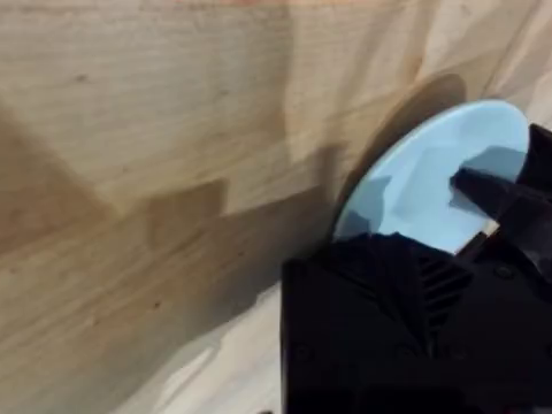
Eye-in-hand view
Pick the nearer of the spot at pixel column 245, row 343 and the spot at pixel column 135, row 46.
It's the spot at pixel column 135, row 46.
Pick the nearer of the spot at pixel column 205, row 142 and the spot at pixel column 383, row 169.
It's the spot at pixel column 205, row 142.
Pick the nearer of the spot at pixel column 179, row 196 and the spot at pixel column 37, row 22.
It's the spot at pixel column 37, row 22.
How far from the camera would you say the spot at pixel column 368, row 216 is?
Estimated at 7.4 in.
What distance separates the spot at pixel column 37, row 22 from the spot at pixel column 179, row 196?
Around 2.1 in.
